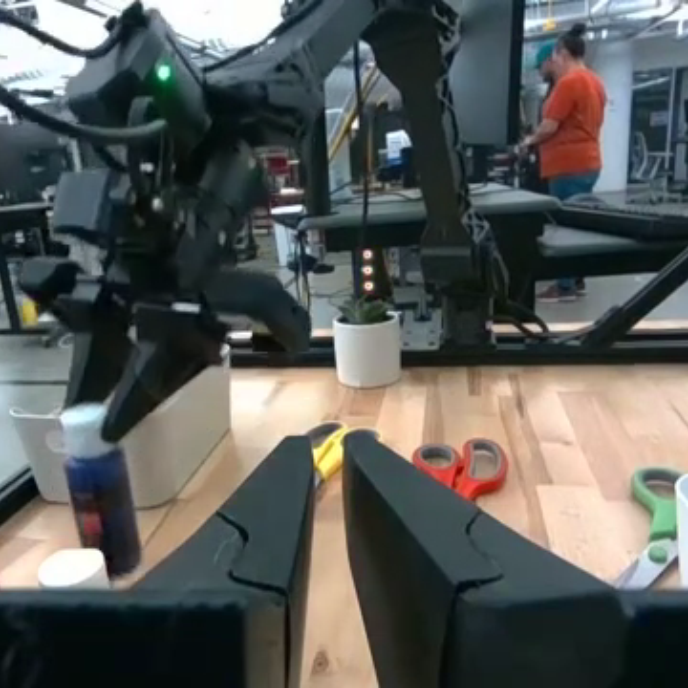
Query: If you had to point to where the orange scissors isn't, would you point right or left of centre?
Result: left
Query: As seen from the camera, a string stretched from the gripper to the orange scissors would run in which direction, left or right?
Result: right
